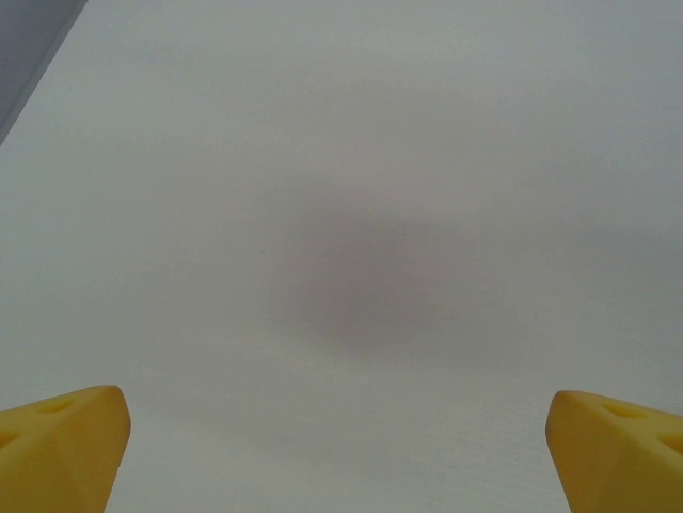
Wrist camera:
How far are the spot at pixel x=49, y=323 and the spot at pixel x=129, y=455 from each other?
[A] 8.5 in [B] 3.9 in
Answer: B
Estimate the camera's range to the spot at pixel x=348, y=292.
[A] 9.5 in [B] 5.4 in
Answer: A
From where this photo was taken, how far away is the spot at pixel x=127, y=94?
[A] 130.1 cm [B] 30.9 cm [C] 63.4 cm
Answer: B
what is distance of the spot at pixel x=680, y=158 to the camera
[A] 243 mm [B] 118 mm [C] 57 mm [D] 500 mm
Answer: A
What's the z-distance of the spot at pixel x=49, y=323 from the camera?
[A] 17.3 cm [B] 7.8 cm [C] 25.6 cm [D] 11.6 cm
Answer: C
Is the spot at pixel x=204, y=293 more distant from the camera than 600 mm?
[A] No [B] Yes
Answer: A
